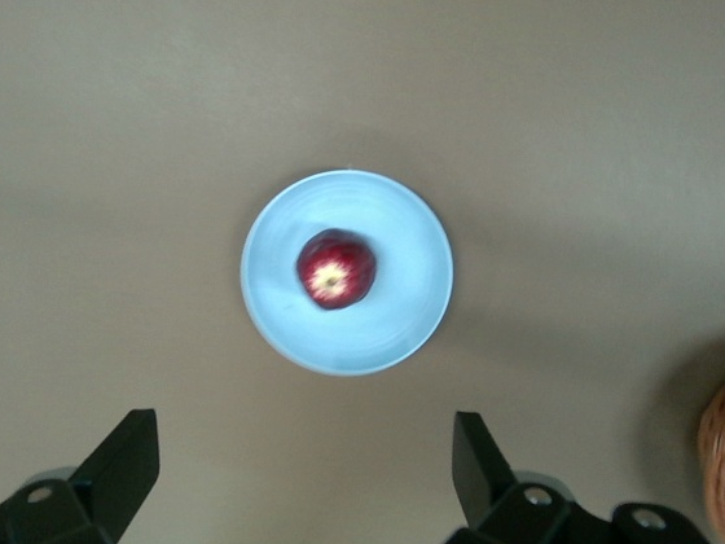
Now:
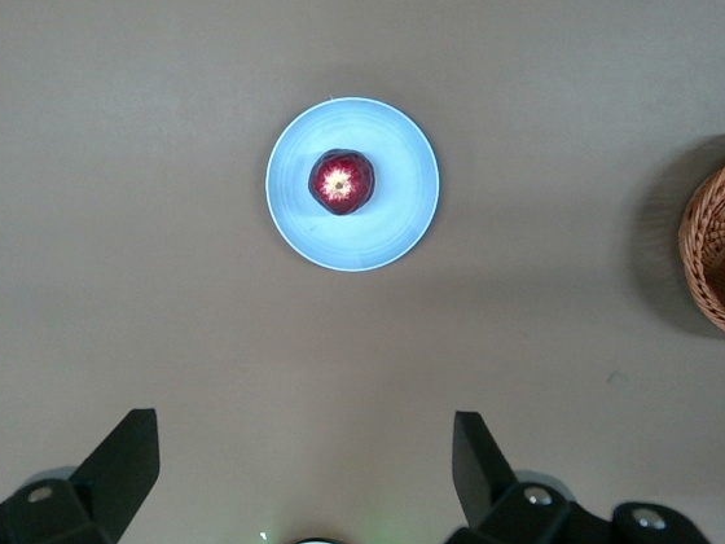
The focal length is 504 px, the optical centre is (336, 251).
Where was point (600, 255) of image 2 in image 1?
[607, 417]
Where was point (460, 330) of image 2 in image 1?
[428, 460]
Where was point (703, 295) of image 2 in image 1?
[718, 504]
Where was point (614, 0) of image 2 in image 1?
[703, 140]
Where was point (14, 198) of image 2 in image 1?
out of view
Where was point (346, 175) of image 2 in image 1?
[343, 272]
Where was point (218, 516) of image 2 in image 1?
out of view
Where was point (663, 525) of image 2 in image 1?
on the gripper
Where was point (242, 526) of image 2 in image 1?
out of view
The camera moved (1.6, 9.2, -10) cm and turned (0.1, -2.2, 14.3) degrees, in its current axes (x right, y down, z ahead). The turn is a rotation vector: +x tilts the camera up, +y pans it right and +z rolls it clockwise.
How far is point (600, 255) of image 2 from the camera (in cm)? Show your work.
Same point in image 1: (607, 417)
Lens distortion: small
With the camera's turn undone = (607, 417) rotated by (-0.1, 2.2, -14.3) degrees = (666, 346)
Disparity in y = 346 - 255 = 91 px
Pixels from centre = 346 - 251 = 95 px
Depth = (focal length × move down - pixels from centre × move ahead) / disparity = (504 × 9.2 - 95 × (-10)) / 91 = (4636.8 - (-950)) / 91 = 5586.8 / 91 = 61.4 cm
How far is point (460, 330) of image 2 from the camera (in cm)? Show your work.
Same point in image 1: (428, 460)
Lens distortion: small
With the camera's turn undone = (428, 460) rotated by (-0.1, 2.2, -14.3) degrees = (498, 431)
Disparity in y = 431 - 330 = 101 px
Pixels from centre = 431 - 251 = 180 px
Depth = (focal length × move down - pixels from centre × move ahead) / disparity = (504 × 9.2 - 180 × (-10)) / 101 = (4636.8 - (-1800)) / 101 = 6436.8 / 101 = 63.7 cm
